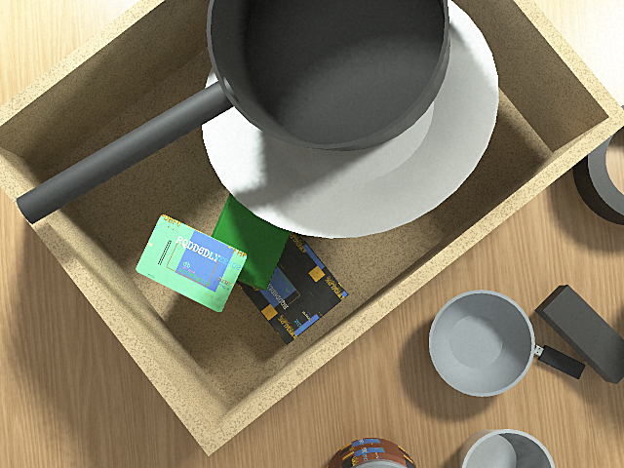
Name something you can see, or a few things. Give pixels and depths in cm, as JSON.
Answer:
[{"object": "plug", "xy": [560, 361], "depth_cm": 84.3}, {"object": "card", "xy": [191, 262], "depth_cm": 78.5}]

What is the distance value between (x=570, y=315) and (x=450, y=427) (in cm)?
14.8

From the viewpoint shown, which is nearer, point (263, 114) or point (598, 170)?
point (263, 114)

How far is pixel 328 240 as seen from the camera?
33.69 inches

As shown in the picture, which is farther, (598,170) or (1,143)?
(598,170)

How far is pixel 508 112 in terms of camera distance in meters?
0.864

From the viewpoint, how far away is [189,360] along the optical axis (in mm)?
823

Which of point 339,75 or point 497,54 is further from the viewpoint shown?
point 497,54

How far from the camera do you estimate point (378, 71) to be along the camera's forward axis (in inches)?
28.62

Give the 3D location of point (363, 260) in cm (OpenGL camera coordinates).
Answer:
(4.7, -2.5, -85.4)

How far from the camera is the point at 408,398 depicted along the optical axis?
2.783 ft

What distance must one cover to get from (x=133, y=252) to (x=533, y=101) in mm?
384

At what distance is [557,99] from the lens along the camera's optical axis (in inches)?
30.01

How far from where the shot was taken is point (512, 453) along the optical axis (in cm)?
84.0

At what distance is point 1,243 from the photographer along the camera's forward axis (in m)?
0.859

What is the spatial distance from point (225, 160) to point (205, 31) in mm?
151

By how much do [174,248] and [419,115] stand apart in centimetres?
23.9

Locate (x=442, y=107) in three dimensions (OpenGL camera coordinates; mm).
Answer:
(103, 100, -734)
